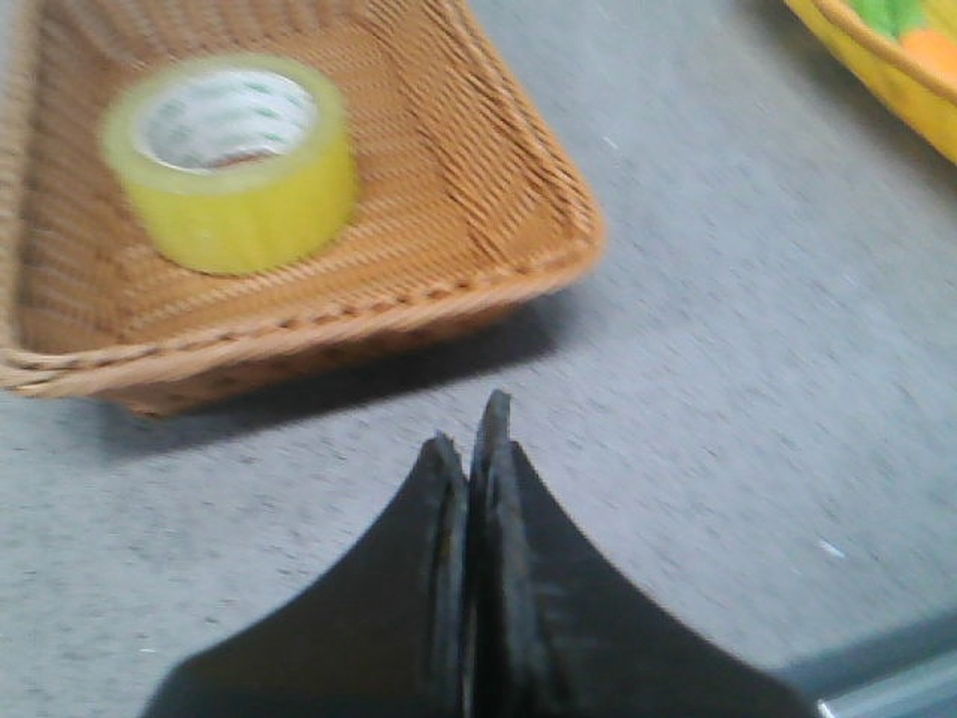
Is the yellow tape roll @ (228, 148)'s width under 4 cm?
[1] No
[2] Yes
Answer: 1
